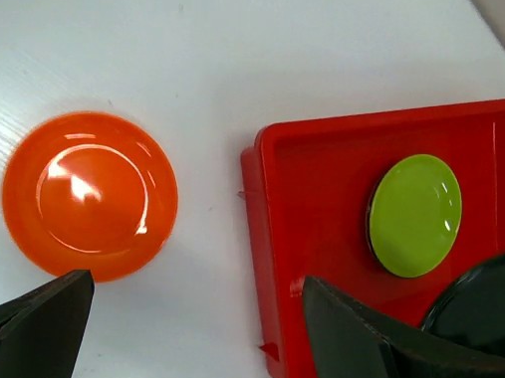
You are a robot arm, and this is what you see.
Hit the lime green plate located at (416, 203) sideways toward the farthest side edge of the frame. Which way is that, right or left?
left

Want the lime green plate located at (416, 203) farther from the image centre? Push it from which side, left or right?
left

